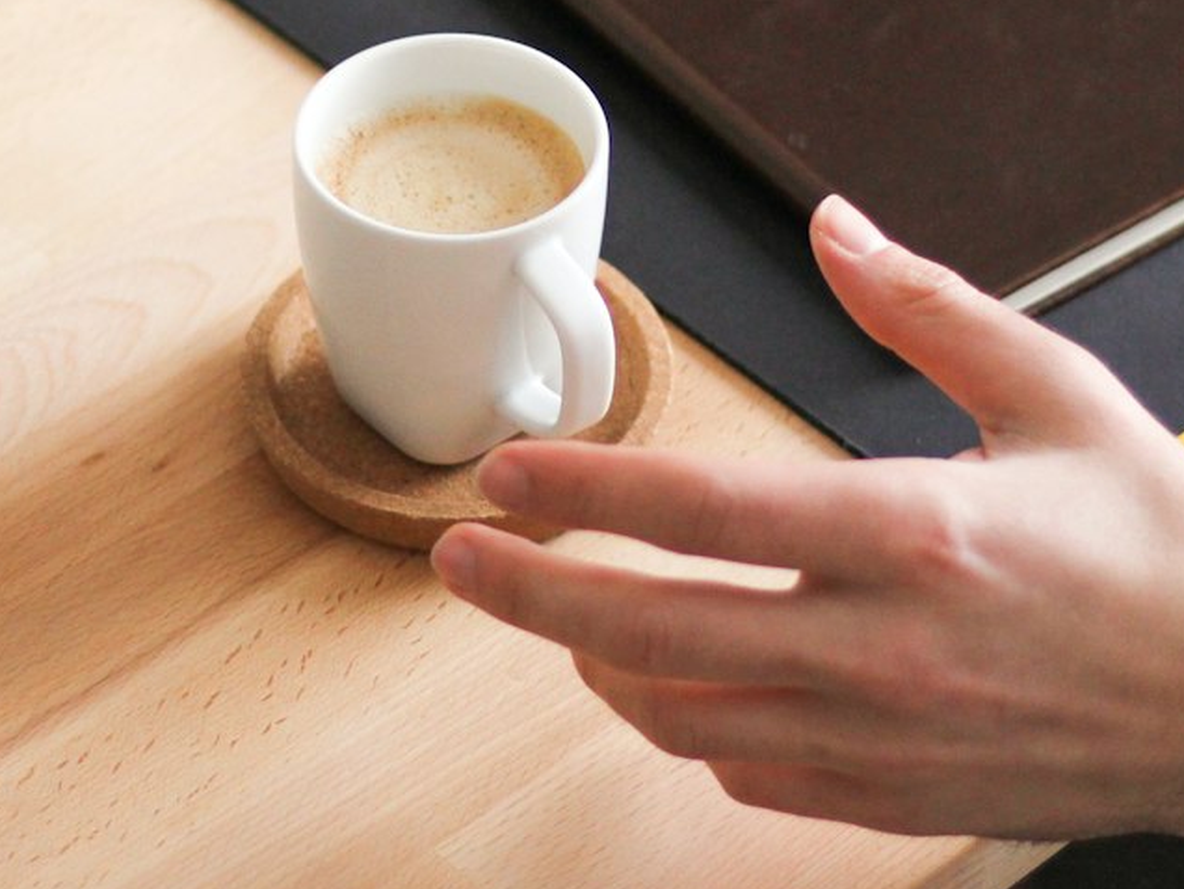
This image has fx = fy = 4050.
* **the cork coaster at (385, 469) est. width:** 9.4 cm.
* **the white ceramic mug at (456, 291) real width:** 6.5 cm.
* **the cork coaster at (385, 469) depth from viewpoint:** 92.2 cm.
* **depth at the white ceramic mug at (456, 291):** 87.5 cm.
